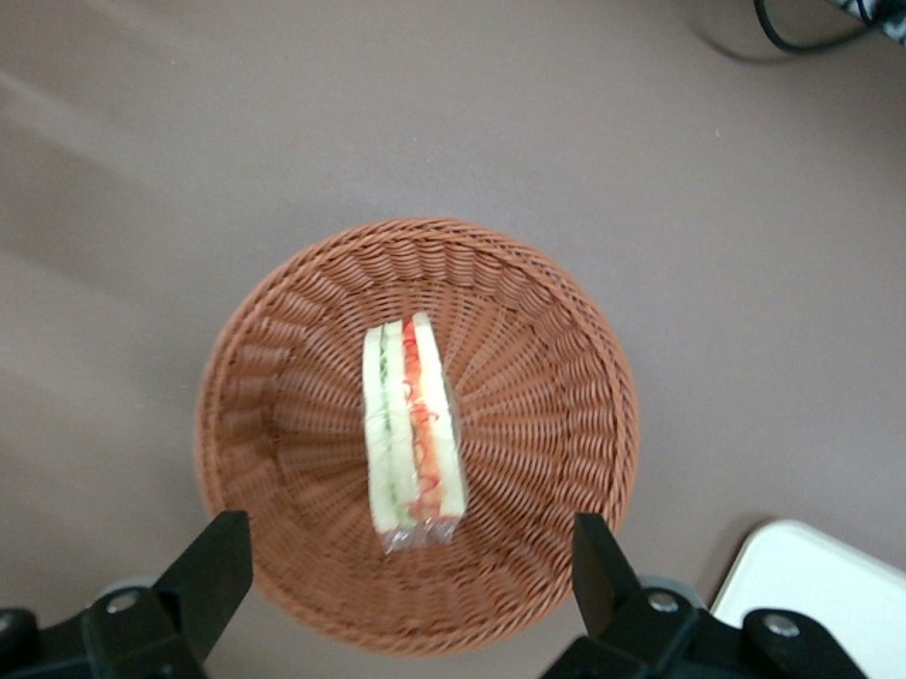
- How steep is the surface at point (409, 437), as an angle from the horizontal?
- 34°.
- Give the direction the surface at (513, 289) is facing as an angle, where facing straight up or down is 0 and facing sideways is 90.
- 63°.
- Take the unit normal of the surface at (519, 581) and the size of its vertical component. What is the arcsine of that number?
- 36°.
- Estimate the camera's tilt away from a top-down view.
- 3°.
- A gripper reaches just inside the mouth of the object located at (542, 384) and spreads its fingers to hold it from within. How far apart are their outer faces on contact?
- 274 millimetres.
